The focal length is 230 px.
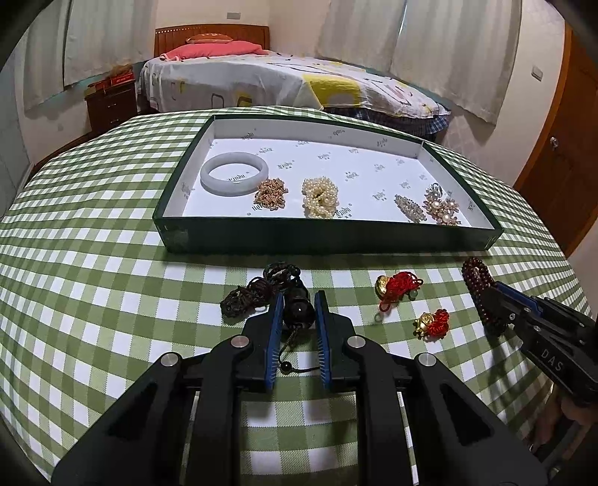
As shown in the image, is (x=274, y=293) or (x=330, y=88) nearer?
(x=274, y=293)

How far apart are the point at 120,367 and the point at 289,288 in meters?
0.116

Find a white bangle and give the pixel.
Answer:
(234, 178)

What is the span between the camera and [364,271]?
0.163 m

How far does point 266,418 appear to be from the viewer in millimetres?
90

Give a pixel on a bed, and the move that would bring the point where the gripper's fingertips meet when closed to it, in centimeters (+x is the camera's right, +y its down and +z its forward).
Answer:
(284,82), offset (-3.6, -42.7, 34.3)

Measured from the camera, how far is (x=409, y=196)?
0.805 ft

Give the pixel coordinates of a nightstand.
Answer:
(112, 103)

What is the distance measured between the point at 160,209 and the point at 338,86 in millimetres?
573

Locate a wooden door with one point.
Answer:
[561, 150]

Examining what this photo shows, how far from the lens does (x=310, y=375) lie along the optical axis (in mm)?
109

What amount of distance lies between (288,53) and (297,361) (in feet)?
9.154

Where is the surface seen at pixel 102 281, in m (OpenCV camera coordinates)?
(-0.142, 0.029, 0.120)

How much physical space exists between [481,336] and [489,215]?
0.150 m

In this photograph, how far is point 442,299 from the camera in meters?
0.154

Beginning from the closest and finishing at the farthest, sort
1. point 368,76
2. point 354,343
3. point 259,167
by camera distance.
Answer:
1. point 354,343
2. point 259,167
3. point 368,76

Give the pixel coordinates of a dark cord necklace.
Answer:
(254, 292)

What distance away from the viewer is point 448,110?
119.7cm

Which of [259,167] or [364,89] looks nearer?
[259,167]

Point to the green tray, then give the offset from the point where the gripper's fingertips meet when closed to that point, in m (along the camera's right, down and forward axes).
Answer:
(321,236), offset (0.015, -0.038, 0.020)

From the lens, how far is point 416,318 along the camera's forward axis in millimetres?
140

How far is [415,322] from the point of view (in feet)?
0.446

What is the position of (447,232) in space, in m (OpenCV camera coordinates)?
(0.125, -0.007, 0.166)
